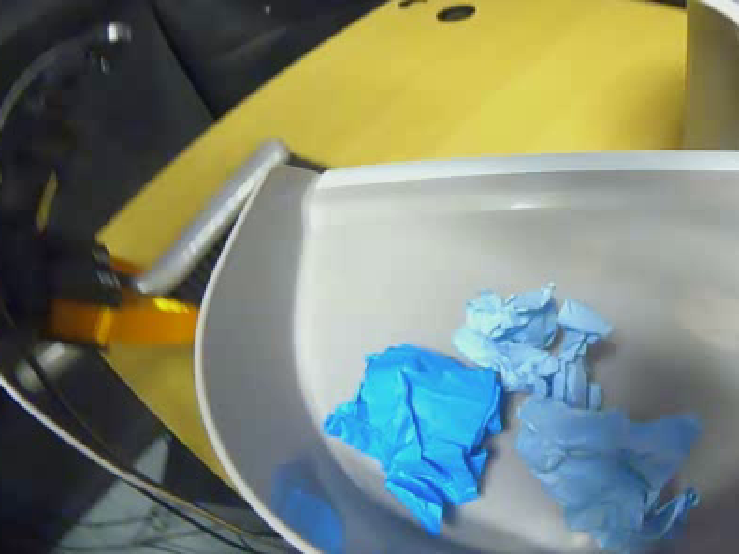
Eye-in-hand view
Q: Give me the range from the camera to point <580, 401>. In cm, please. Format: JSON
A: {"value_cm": 15.3}
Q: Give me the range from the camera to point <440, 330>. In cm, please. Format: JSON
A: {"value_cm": 18.0}
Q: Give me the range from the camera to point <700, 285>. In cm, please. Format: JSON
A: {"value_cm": 15.5}
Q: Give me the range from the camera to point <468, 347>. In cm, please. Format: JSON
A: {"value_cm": 17.2}
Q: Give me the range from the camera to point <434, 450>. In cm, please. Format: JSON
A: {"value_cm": 15.9}
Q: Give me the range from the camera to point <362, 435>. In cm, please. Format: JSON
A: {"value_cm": 16.8}
